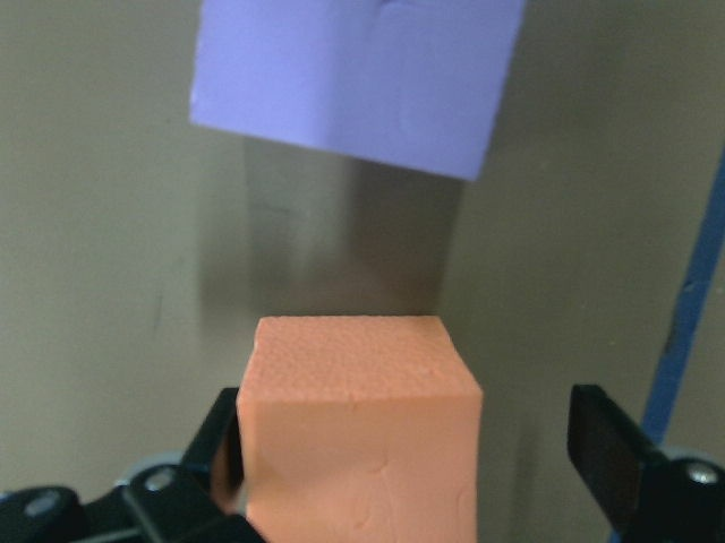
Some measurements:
Is the orange block located at (358, 407) leftwards compared to the claw? Return a boolean.
true

please estimate depth for the orange block located at (358, 407)
I need it in inches. Reply in plain English.
Estimated at 4.7in.

